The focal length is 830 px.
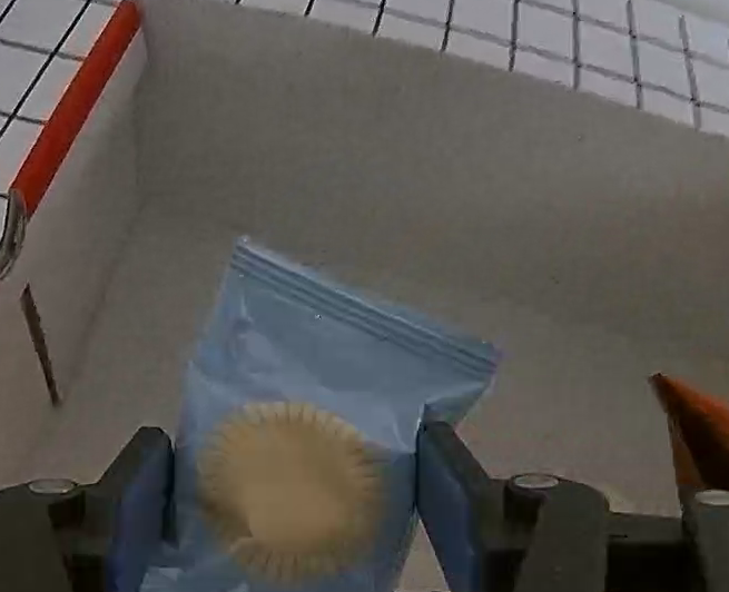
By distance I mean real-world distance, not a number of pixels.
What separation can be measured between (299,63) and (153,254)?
101mm

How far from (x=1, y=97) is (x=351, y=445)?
298 millimetres

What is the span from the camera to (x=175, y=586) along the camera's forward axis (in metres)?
0.14

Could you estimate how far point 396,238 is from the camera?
12.81 inches

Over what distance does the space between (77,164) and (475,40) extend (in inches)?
10.79

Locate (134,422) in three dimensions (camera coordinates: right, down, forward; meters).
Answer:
(-0.081, 0.045, 0.286)

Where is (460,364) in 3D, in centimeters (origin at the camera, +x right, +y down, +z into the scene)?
(1.9, 1.3, 16.2)

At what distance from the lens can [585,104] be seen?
0.27 metres

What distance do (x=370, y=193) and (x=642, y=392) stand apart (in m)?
0.14

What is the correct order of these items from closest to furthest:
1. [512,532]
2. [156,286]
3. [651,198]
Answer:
[512,532], [651,198], [156,286]

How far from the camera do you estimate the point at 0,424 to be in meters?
0.23

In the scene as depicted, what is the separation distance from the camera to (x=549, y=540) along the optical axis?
0.289 feet

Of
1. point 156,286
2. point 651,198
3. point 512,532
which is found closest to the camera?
point 512,532

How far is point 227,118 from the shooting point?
0.29m

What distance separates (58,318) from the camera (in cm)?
25.4

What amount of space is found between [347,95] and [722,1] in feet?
3.62

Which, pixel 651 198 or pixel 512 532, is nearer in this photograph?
pixel 512 532

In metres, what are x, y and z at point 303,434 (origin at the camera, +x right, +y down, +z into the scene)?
(-0.010, 0.024, 0.143)

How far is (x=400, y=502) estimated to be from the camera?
0.14m

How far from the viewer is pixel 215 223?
33.4 cm

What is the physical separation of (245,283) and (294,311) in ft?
0.04

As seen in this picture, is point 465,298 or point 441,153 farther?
point 465,298
